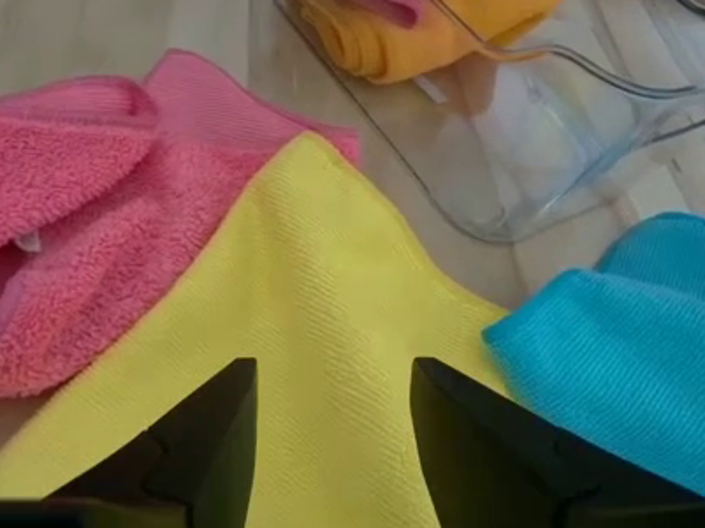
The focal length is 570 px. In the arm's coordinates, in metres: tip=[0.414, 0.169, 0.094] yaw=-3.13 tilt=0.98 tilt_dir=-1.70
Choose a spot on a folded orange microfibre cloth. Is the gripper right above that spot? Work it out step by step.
Folded orange microfibre cloth: pixel (445, 13)
Spot straight below the gripper: (260, 503)
Offset right in the picture: about 0.092 m
Offset up in the picture: about 0.259 m
Picture right, in the arm's axes = (cos(yaw), sin(yaw)) = (cos(-3.13), sin(-3.13)) = (-1.000, -0.012)
Picture up, in the arm's axes = (-sin(yaw), cos(yaw)) = (0.012, -1.000)
Move = offset right * picture right + offset up * picture up = 0.092 * (-1.000, -0.012) + 0.259 * (0.012, -1.000) = (-0.089, -0.260) m
Goal = tip + move = (0.414, 0.169) + (-0.089, -0.260) = (0.325, -0.091) m
Length of the move = sqrt((-0.089)^2 + (-0.260)^2) = 0.275 m
Lined up (within 0.02 m)? 0.275 >= 0.02, so no
